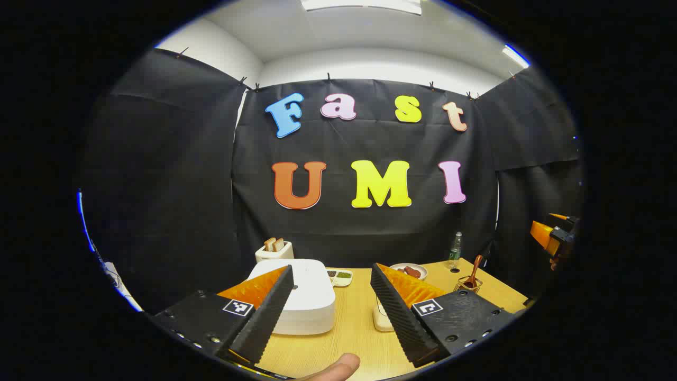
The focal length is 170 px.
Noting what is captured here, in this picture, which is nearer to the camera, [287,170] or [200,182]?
[200,182]

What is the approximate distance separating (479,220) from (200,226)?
1.497 m

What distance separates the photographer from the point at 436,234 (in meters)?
0.803

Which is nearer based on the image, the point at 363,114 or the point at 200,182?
the point at 200,182

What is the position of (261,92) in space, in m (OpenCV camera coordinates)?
(-0.546, -0.809, 0.900)

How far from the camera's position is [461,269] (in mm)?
583

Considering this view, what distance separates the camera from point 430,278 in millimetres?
572

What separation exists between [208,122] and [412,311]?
1.073 meters

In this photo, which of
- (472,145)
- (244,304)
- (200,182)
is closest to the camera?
(244,304)

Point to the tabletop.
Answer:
(359,328)

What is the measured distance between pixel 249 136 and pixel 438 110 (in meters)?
1.204

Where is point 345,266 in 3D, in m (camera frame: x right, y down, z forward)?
(0.040, 0.446, 0.838)

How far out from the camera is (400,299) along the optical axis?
0.077m

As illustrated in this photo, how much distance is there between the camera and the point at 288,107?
0.906 m

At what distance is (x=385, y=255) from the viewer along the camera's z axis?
82.7cm

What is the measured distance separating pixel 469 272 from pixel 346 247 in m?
0.662

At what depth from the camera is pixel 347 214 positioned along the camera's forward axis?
86.2cm

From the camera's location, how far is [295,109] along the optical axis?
0.894m
